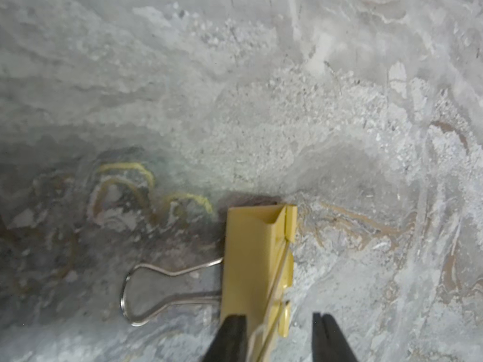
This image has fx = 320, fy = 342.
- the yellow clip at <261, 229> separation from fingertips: 2.9 centimeters
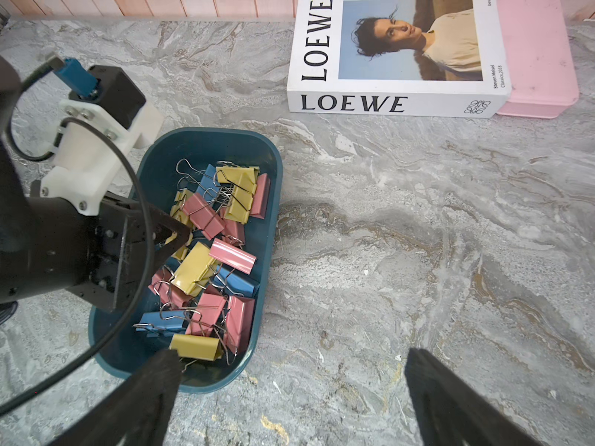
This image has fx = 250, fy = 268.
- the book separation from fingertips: 36.8 centimeters
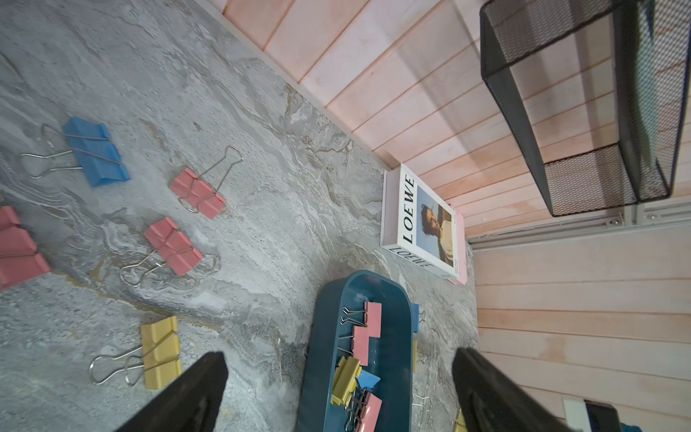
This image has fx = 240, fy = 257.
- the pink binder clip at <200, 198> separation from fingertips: 22.4 centimeters
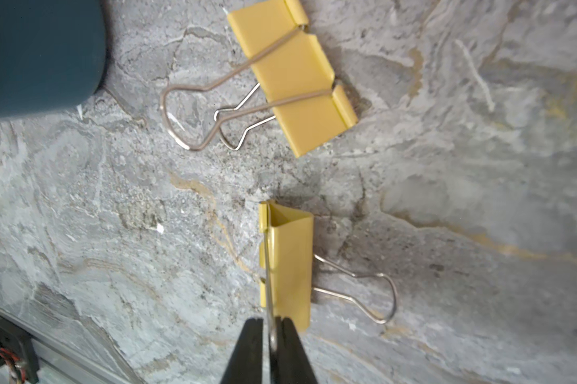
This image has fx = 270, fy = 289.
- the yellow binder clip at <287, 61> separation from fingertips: 8.8 centimeters
